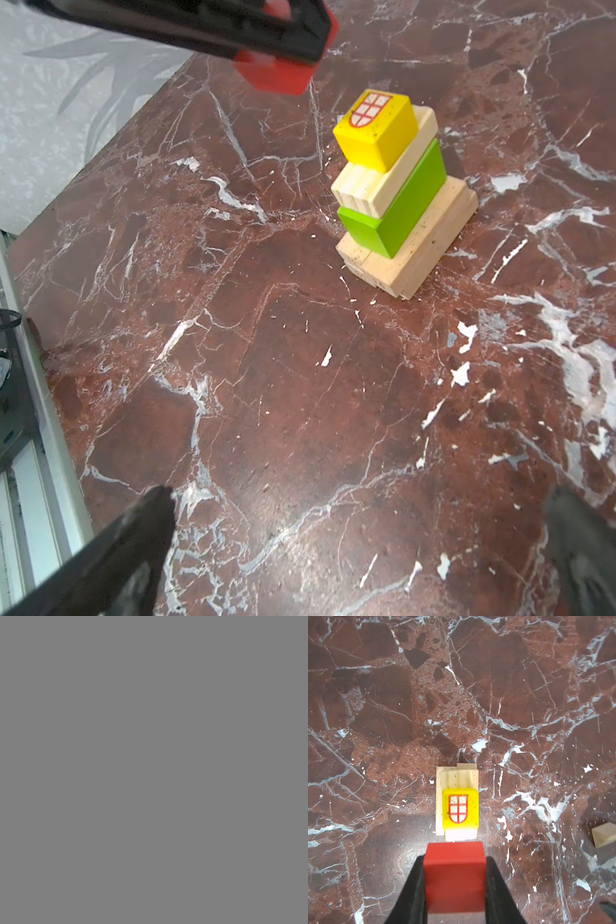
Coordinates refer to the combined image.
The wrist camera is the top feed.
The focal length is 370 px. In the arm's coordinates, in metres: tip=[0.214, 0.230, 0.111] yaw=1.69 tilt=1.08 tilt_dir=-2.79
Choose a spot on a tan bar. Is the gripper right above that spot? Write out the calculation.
Tan bar: pixel (417, 263)
Going straight down, the gripper lands at: (438, 520)
Gap right in the image ≈ 0.008 m (measured parallel to the ground, though from here the point appears left of the landing spot)
Gap up in the image ≈ 0.123 m
Image right, in the arm's axes = (cos(yaw), sin(yaw)) = (cos(1.69), sin(1.69)) = (-0.119, 0.993)
Image up, in the arm's axes = (-sin(yaw), cos(yaw)) = (-0.993, -0.119)
Move = gap right * image right + gap up * image up = 0.008 * (-0.119, 0.993) + 0.123 * (-0.993, -0.119) = (-0.123, -0.007) m
New position = tip + move = (0.214, 0.230) + (-0.123, -0.007) = (0.091, 0.223) m
Distance to move = sqrt((-0.123)^2 + (-0.007)^2) = 0.123 m
Lined up (within 0.02 m)? 0.123 >= 0.02, so no
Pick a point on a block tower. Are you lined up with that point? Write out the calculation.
Block tower: pixel (398, 199)
Going straight down, the gripper lands at: (438, 520)
Gap right in the image ≈ 0.009 m (measured parallel to the ground, though from here the point appears left of the landing spot)
Gap up in the image ≈ 0.135 m
Image right, in the arm's axes = (cos(yaw), sin(yaw)) = (cos(1.69), sin(1.69)) = (-0.119, 0.993)
Image up, in the arm's axes = (-sin(yaw), cos(yaw)) = (-0.993, -0.119)
Move = gap right * image right + gap up * image up = 0.009 * (-0.119, 0.993) + 0.135 * (-0.993, -0.119) = (-0.135, -0.007) m
New position = tip + move = (0.214, 0.230) + (-0.135, -0.007) = (0.079, 0.223) m
Distance to move = sqrt((-0.135)^2 + (-0.007)^2) = 0.135 m
Lined up (within 0.02 m)? 0.135 >= 0.02, so no
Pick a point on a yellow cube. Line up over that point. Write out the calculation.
Yellow cube: pixel (375, 130)
Going straight down, the gripper lands at: (438, 520)
Gap right in the image ≈ 0.010 m (measured parallel to the ground, though from here the point appears left of the landing spot)
Gap up in the image ≈ 0.143 m
Image right, in the arm's axes = (cos(yaw), sin(yaw)) = (cos(1.69), sin(1.69)) = (-0.119, 0.993)
Image up, in the arm's axes = (-sin(yaw), cos(yaw)) = (-0.993, -0.119)
Move = gap right * image right + gap up * image up = 0.010 * (-0.119, 0.993) + 0.143 * (-0.993, -0.119) = (-0.143, -0.007) m
New position = tip + move = (0.214, 0.230) + (-0.143, -0.007) = (0.071, 0.223) m
Distance to move = sqrt((-0.143)^2 + (-0.007)^2) = 0.143 m
Lined up already (within 0.02 m)? 0.143 >= 0.02, so no
